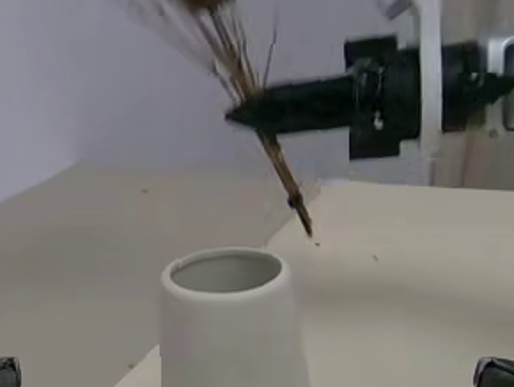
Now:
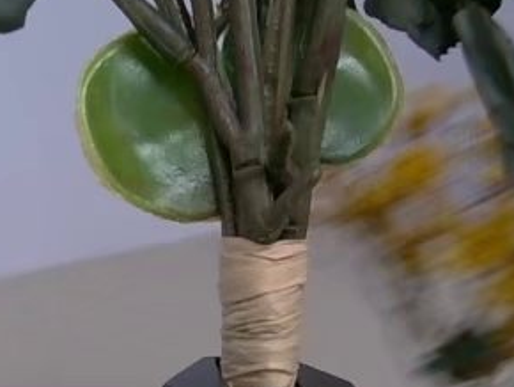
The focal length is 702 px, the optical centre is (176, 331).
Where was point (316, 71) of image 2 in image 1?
moved
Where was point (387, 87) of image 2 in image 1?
moved
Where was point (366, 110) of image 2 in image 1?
moved
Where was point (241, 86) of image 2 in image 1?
moved
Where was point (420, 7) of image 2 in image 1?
moved
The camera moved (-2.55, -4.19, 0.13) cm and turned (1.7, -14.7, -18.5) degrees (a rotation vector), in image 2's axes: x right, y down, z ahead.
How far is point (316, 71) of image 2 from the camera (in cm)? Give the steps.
Match in image 1: it moved, so can't triangulate
Depth by eye ≈ 8.6 cm
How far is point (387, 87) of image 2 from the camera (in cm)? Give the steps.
Match in image 1: it moved, so can't triangulate
Depth by eye ≈ 9.6 cm
